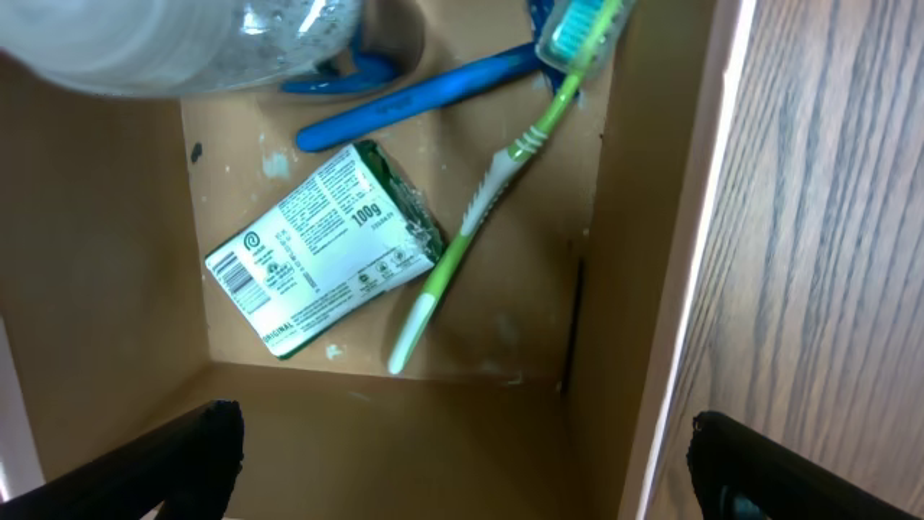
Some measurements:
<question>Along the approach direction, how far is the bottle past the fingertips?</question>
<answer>18 millimeters</answer>
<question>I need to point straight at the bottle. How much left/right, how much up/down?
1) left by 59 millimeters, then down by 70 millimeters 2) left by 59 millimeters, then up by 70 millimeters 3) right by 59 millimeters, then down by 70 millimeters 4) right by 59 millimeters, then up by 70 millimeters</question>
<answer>2</answer>
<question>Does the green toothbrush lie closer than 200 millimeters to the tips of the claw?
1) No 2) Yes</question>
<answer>2</answer>
